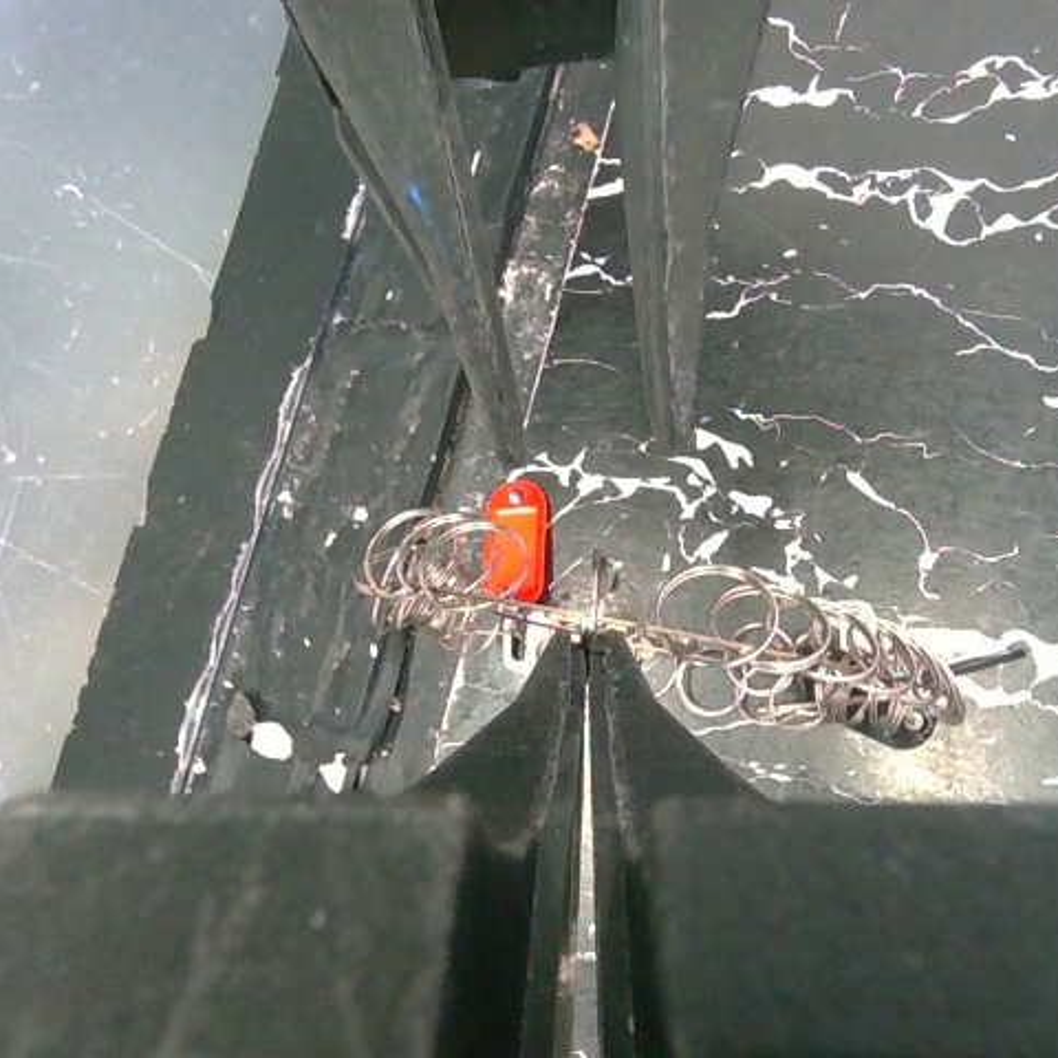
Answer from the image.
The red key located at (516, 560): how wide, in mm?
22
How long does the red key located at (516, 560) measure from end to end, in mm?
44
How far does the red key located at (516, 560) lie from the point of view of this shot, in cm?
30.6
